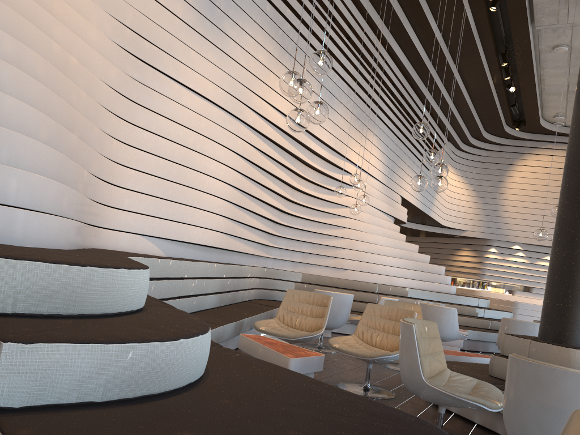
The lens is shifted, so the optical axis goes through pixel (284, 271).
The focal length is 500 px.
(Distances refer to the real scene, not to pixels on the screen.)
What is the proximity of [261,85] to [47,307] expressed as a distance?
15.8 ft

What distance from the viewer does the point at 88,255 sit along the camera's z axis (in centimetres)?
230

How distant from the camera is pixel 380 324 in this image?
15.4ft

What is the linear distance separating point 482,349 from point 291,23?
6.06m

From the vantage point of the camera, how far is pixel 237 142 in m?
5.57

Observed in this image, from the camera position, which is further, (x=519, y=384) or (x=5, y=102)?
(x=5, y=102)

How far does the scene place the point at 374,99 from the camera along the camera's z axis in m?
8.93

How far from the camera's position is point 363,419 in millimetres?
1582

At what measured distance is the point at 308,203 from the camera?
8040mm

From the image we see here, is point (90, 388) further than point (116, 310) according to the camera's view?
No

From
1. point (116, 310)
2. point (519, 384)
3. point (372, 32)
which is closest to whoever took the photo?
point (116, 310)

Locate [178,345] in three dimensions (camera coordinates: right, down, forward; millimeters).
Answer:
(-326, 226, 1535)

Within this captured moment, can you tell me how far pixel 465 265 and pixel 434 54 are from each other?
8305 mm

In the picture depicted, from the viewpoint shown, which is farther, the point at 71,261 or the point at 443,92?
the point at 443,92

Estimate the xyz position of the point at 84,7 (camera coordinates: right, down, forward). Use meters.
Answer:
(-1.43, -1.89, 3.57)

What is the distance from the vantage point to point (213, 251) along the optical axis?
19.4 feet

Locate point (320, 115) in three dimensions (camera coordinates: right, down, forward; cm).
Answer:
(27, -113, 363)

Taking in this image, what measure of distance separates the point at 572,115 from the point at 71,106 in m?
3.72

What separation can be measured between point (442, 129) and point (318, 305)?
33.3ft

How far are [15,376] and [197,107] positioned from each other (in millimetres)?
4121

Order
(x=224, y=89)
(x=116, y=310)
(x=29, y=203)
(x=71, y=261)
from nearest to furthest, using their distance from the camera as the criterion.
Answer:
1. (x=71, y=261)
2. (x=116, y=310)
3. (x=29, y=203)
4. (x=224, y=89)

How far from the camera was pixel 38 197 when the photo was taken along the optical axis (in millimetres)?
2406

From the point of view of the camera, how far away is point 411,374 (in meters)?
3.12
